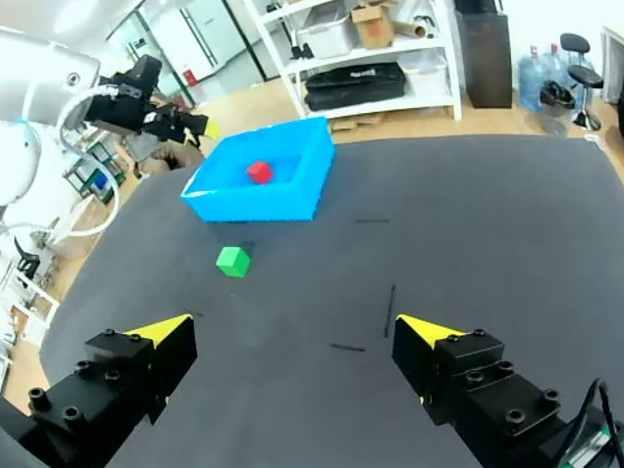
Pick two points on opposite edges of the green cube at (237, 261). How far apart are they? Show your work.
Actual size ≈ 4.7 cm
Endpoints: (216, 261), (250, 261)
Apparent size = 250 − 216 = 34 px
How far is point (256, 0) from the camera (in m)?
2.47
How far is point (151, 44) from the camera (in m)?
3.10
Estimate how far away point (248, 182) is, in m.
0.51
